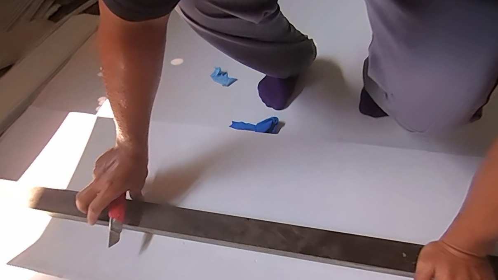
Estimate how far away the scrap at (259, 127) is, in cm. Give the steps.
Opposite edges: (229, 125), (283, 125)
True size ≈ 14.2 cm
Apparent size = 283 - 229 = 54 px
Focal length ≈ 290 px
Distance = focal length × true size / apparent size = 290 × 14.2 / 54 = 76.3 cm
